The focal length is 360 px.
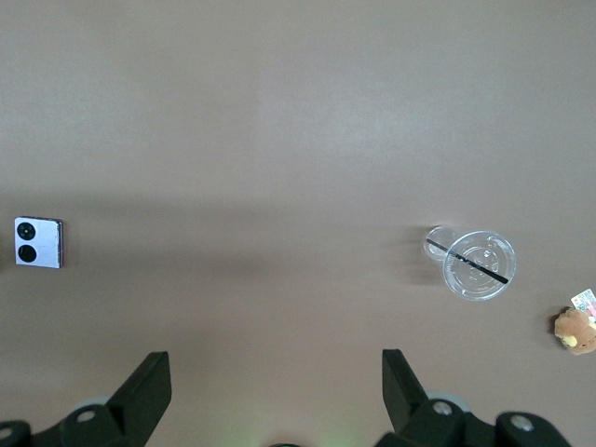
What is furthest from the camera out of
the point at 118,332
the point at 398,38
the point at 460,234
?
the point at 118,332

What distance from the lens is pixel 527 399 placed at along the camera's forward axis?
67.5 cm

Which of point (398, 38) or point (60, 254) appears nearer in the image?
point (398, 38)

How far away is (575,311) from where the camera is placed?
24.83 inches

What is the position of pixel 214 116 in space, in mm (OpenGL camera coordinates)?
(-141, 178, -592)

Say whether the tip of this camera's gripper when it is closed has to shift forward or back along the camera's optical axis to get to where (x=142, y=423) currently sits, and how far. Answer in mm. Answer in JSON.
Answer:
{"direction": "back", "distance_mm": 41}

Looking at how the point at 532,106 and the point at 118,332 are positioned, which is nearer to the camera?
the point at 532,106

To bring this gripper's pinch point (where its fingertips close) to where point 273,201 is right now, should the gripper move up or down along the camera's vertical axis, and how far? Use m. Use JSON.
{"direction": "up", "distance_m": 0.100}

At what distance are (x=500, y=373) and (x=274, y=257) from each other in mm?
475

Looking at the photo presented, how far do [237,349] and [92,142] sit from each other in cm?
44.3

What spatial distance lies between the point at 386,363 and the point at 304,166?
0.486 m

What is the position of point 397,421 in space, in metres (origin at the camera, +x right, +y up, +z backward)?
(0.035, -0.071, -0.129)

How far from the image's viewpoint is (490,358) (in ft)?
2.169

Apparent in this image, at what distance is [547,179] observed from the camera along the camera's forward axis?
0.602 m

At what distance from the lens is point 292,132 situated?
0.595 meters

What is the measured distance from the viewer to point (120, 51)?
1.891ft

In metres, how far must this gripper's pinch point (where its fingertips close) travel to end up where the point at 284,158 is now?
0.471

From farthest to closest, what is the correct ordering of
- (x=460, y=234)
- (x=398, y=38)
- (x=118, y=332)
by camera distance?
1. (x=118, y=332)
2. (x=460, y=234)
3. (x=398, y=38)

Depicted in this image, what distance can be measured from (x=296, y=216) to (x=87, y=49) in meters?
0.434

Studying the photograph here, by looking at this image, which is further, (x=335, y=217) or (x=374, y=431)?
(x=374, y=431)

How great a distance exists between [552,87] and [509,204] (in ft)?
0.647

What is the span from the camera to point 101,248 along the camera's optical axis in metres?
0.634

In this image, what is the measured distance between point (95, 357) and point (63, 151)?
14.95 inches

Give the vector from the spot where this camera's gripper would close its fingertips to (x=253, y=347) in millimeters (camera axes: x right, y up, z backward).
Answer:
(-75, -167, -500)

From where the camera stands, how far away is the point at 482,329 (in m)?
0.651

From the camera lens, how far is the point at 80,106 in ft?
1.943

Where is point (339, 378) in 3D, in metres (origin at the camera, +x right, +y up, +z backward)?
(0.073, -0.288, -0.672)
